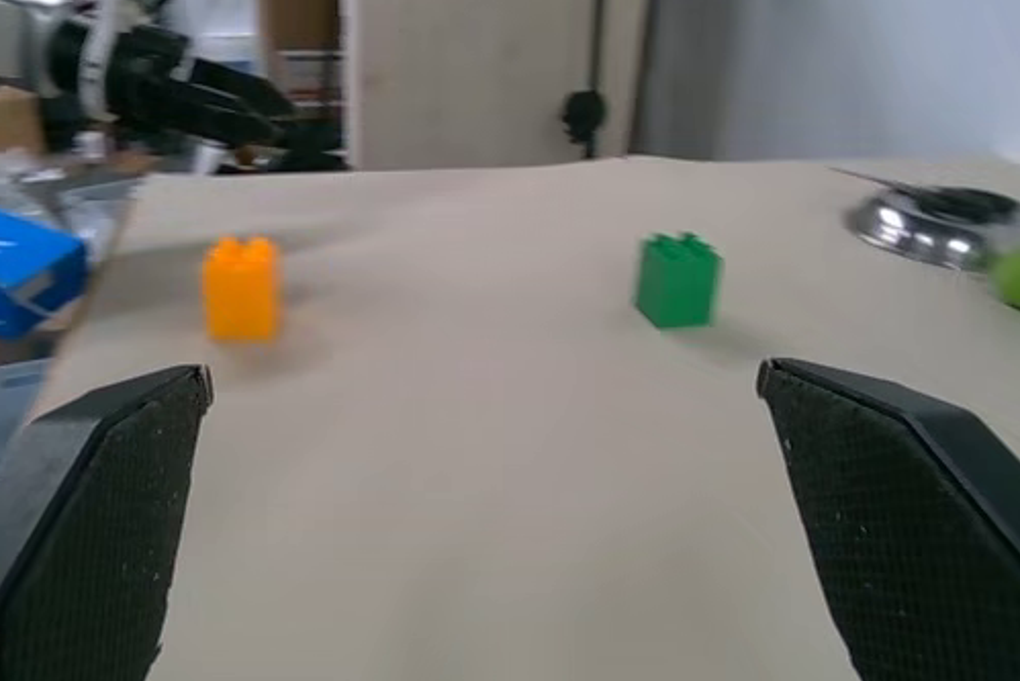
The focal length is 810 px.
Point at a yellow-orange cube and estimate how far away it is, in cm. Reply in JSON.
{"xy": [244, 287], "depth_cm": 36.8}
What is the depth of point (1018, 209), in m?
0.546
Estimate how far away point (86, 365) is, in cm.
37.3
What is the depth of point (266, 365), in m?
0.379
